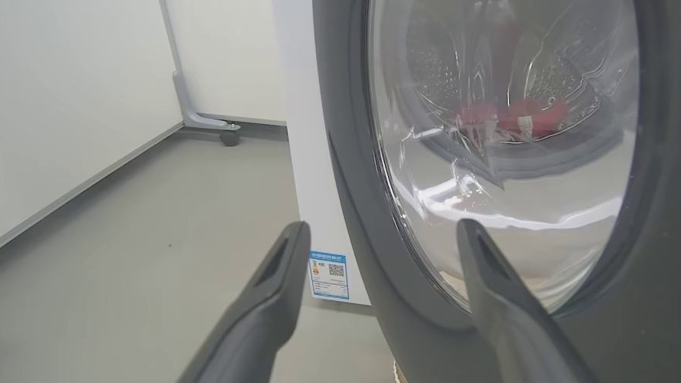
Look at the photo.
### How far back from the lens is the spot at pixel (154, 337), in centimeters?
64.6 centimeters or so.

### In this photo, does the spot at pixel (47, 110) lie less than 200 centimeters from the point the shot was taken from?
Yes.

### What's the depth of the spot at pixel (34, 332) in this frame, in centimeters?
The spot at pixel (34, 332) sits about 66.9 centimeters away.

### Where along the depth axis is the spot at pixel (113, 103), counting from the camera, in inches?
About 39.0 inches from the camera.

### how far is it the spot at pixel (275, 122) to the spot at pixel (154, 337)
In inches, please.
Somewhere around 27.0 inches.

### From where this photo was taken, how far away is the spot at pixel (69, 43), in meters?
The depth is 0.844 meters.

